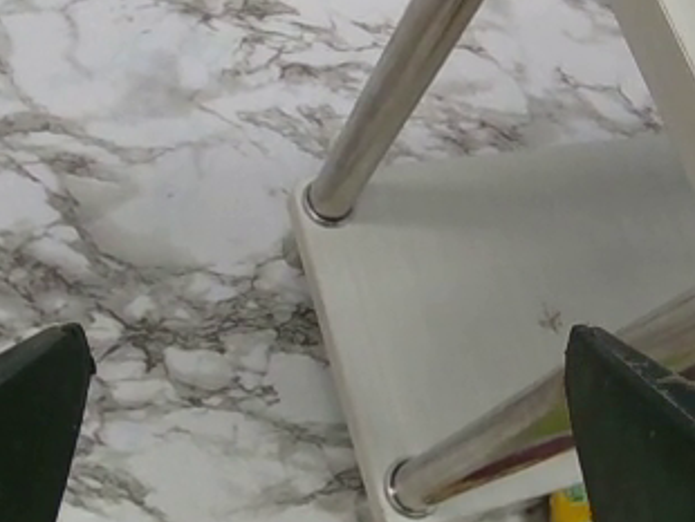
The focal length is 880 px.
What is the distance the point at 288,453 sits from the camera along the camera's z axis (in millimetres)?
493

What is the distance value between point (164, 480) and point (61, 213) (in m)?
0.165

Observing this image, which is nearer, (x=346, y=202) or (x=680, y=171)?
(x=346, y=202)

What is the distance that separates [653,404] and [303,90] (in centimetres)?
51.0

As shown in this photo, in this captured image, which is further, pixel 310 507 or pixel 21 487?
pixel 310 507

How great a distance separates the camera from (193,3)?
0.599 metres

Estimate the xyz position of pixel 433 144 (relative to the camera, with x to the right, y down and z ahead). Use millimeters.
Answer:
(60, -81, 609)

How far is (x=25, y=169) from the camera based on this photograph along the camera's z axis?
1.694ft

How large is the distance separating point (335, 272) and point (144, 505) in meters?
0.157

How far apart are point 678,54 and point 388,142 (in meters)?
0.221

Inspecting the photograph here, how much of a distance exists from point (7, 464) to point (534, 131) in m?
0.565

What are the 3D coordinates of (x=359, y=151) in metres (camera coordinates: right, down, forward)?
(0.006, -0.053, 0.425)

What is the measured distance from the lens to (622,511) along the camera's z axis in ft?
0.397

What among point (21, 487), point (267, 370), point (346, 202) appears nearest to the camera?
point (21, 487)

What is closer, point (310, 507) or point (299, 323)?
point (310, 507)

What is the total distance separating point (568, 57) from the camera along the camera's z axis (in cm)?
67.9

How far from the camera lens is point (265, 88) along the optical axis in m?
0.587

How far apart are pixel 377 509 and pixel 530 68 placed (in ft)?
1.230

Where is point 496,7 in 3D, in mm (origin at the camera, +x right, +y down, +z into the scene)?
(117, -198, 679)

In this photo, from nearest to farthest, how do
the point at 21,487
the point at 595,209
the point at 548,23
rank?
the point at 21,487, the point at 595,209, the point at 548,23

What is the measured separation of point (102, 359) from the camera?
0.484m

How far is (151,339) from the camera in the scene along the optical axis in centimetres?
49.7

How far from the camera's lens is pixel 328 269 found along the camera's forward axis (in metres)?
0.473
